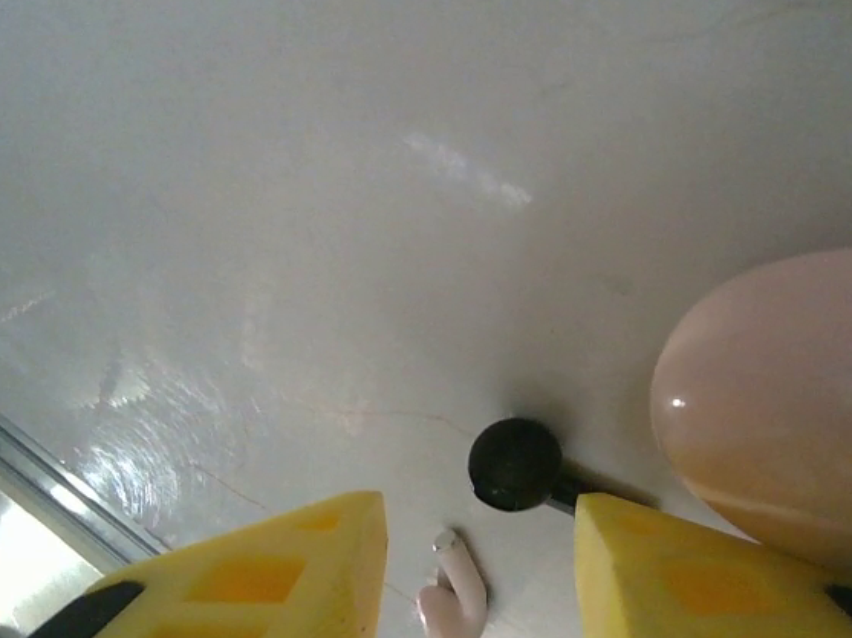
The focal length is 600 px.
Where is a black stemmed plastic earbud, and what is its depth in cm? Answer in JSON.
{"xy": [517, 473], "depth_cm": 9.6}
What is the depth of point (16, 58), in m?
0.12
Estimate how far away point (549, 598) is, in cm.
12.7
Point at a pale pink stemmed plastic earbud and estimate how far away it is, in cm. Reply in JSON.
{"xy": [453, 611], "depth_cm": 13.5}
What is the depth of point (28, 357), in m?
0.20
